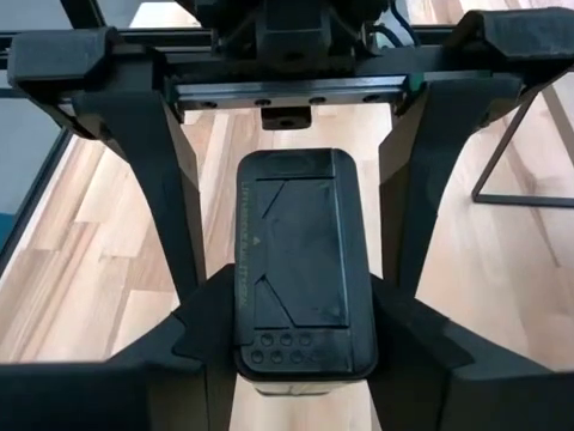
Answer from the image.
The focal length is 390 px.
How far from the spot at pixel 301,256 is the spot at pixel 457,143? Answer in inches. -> Looks like 2.8 in.
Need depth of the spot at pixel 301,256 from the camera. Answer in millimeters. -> Somewhere near 93 mm.
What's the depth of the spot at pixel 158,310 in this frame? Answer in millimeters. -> 355 mm or so.
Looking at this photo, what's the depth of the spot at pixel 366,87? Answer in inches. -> I'd say 5.6 in.
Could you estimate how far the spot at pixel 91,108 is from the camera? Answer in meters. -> It's roughly 0.118 m from the lens.
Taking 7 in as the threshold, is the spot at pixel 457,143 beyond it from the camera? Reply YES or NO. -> NO
